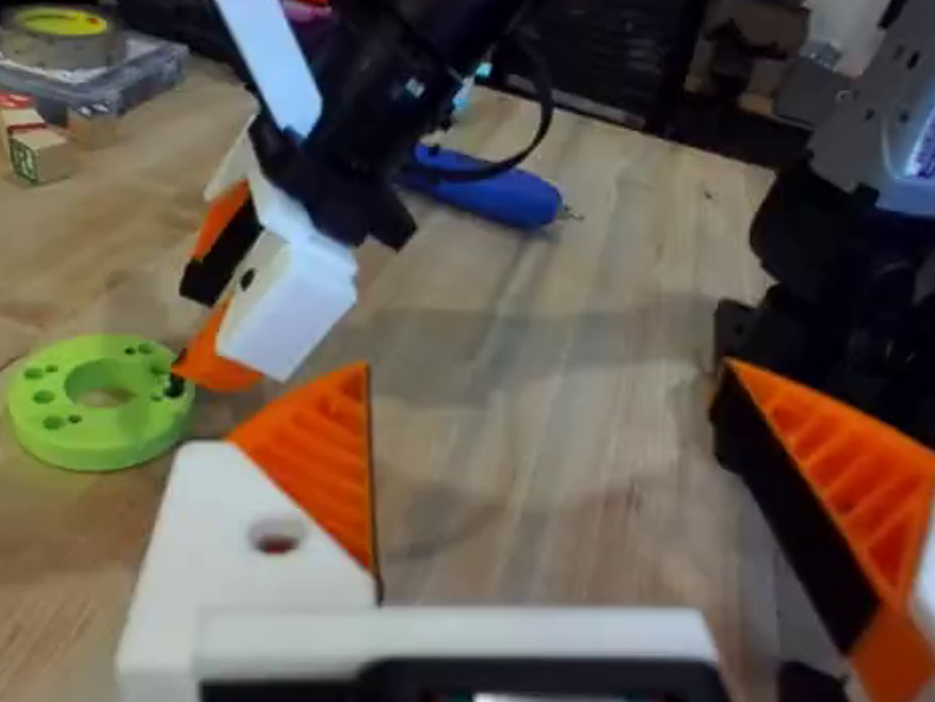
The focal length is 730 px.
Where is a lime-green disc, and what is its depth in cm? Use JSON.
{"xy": [101, 407], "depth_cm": 38.1}
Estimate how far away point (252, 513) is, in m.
0.12
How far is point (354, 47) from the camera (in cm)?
28.1
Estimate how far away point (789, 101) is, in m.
1.53
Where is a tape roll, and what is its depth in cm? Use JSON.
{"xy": [51, 37], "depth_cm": 64.1}
